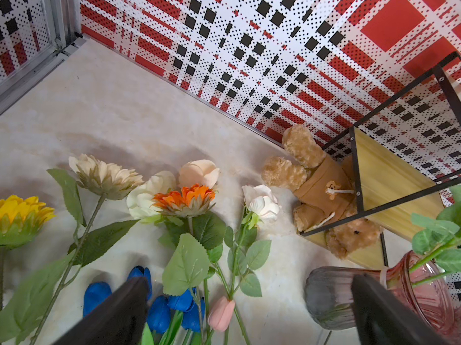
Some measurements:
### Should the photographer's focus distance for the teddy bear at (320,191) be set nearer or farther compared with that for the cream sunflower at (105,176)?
Farther.

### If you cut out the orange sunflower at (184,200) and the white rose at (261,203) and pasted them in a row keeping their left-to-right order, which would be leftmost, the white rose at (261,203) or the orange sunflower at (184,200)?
The orange sunflower.

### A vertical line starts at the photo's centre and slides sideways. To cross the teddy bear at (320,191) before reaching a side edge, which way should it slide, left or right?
Right.

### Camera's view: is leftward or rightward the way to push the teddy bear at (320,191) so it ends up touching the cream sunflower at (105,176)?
Leftward.

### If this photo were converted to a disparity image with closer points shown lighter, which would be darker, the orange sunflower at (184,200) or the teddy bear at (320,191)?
The teddy bear.

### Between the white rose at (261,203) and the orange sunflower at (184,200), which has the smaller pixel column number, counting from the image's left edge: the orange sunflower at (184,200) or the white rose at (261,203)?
The orange sunflower.

